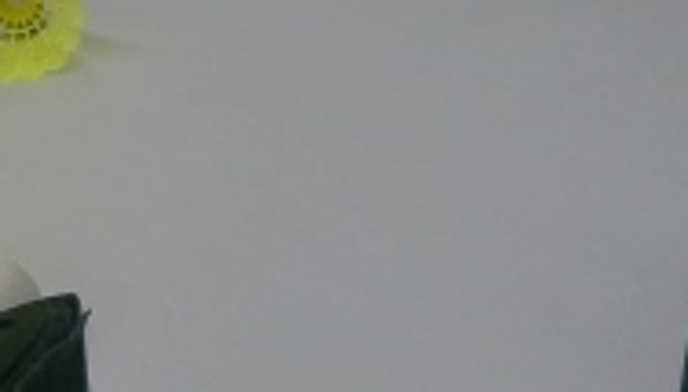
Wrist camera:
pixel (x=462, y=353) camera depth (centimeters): 20
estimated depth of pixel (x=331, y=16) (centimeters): 40
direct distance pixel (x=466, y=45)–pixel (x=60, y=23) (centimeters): 18
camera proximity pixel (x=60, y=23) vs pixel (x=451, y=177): pixel (x=451, y=177)
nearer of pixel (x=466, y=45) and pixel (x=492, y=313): pixel (x=492, y=313)
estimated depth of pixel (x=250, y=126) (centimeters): 30
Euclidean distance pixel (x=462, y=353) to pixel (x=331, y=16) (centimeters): 24
